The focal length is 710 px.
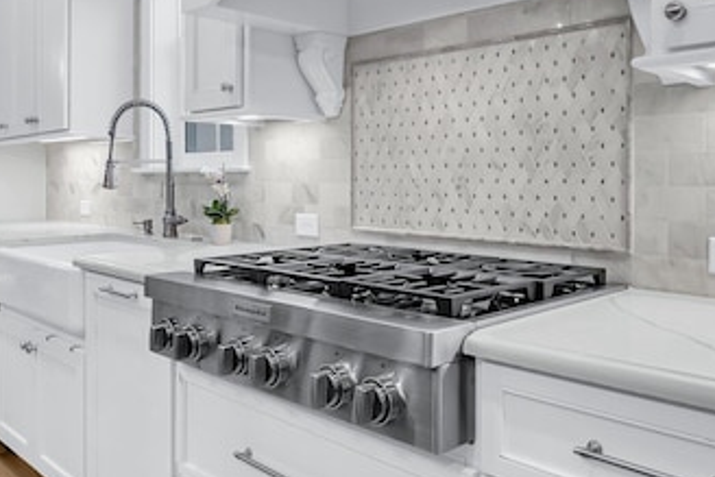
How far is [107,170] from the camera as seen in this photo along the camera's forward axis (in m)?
2.89

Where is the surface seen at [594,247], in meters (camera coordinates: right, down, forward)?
(0.59, 0.02, 1.75)

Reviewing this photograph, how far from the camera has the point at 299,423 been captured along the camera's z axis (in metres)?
1.50

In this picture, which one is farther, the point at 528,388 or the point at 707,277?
the point at 707,277

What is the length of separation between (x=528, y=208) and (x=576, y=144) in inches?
8.4

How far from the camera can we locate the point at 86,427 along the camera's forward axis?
2329 millimetres

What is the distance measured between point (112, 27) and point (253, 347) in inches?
102

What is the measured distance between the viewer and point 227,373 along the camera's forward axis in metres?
1.59

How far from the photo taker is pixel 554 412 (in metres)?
1.08

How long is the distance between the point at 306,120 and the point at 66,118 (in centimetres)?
154

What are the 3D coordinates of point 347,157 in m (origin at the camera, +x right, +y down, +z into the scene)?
(-0.03, -0.28, 2.42)

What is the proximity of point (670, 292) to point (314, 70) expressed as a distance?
4.42 feet

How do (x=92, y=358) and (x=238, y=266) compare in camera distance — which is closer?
(x=238, y=266)

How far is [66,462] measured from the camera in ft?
8.09

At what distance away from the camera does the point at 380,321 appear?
1262 mm

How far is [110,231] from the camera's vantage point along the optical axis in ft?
11.6

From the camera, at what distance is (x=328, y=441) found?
1442 millimetres

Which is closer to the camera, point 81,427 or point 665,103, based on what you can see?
point 665,103

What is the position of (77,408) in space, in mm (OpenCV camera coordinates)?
(-919, 557, 2374)

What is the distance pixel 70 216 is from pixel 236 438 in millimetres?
2930

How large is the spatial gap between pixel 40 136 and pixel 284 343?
108 inches

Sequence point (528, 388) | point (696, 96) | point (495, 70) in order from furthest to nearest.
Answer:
point (495, 70)
point (696, 96)
point (528, 388)

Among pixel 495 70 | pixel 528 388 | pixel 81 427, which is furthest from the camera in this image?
pixel 81 427
